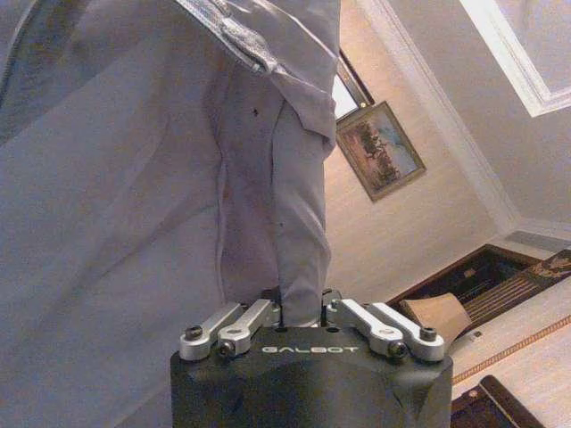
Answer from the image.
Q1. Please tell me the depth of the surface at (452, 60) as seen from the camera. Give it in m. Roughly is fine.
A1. 3.0 m

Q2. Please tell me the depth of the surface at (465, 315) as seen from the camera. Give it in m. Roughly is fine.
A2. 2.2 m

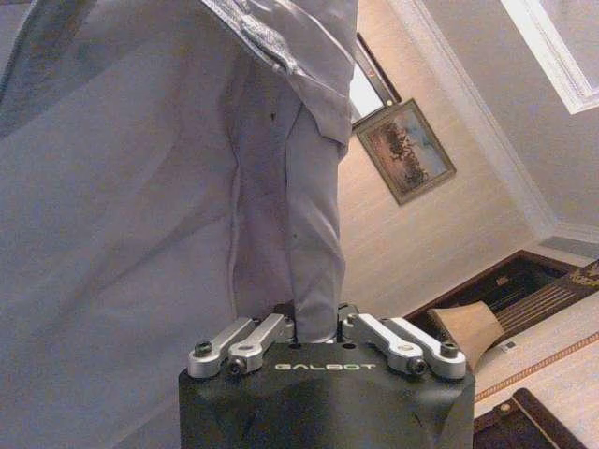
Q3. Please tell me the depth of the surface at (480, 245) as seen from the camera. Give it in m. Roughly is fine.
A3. 3.5 m

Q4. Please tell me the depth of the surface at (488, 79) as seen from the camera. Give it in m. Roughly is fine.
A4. 3.1 m

